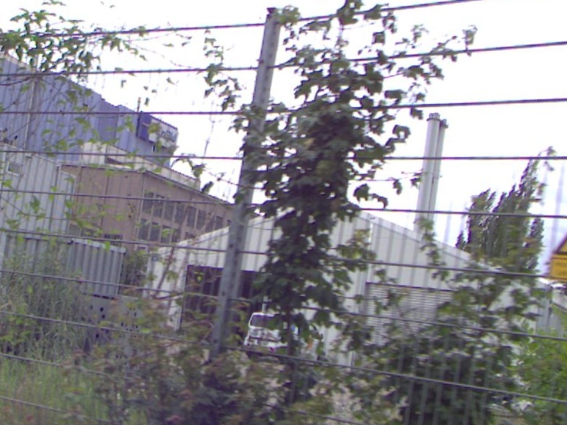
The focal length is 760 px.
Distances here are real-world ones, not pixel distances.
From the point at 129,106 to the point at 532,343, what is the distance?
2.02m

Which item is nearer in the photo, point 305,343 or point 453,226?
point 453,226

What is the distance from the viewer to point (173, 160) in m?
3.40

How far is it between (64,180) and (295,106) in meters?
1.16

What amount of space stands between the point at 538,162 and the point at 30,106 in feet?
7.67

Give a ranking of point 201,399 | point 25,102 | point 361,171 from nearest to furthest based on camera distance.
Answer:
point 201,399 → point 361,171 → point 25,102

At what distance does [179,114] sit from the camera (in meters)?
3.36

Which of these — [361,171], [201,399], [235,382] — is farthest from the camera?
[361,171]

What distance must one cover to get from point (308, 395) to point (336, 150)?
96 cm

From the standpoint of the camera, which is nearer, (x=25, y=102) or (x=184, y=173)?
(x=184, y=173)

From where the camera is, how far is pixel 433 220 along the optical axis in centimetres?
301

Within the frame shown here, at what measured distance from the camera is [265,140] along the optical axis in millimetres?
3332

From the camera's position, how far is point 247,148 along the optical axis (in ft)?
11.3

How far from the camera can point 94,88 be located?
3.83m

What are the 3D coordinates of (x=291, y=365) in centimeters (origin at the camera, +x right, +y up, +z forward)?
(3, -60, 313)

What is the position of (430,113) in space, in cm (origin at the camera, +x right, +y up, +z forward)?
(53, 35, 308)

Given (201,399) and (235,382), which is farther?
(235,382)

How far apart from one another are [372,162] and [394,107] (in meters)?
0.24

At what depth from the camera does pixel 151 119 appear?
355 cm

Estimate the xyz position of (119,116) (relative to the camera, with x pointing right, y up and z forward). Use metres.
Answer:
(-0.78, 0.44, 3.62)

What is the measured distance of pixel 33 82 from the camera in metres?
3.90

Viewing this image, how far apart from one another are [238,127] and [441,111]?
2.66 ft

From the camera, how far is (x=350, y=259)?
10.6ft
